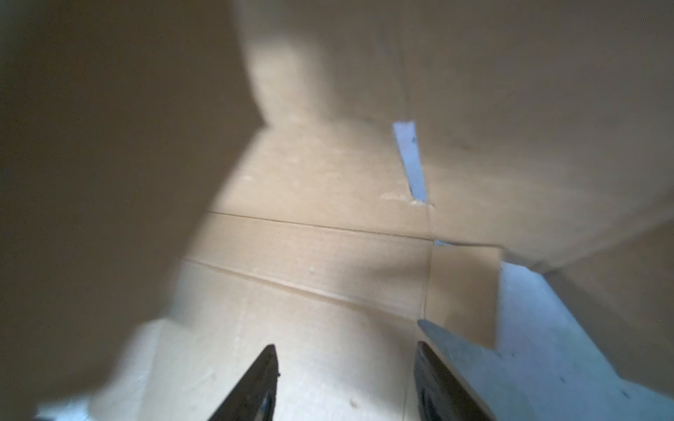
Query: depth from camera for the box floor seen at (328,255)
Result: 152 mm
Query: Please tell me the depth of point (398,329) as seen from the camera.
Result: 129 mm
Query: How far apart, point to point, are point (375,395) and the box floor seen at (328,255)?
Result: 76 mm
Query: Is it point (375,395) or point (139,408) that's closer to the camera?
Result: point (375,395)
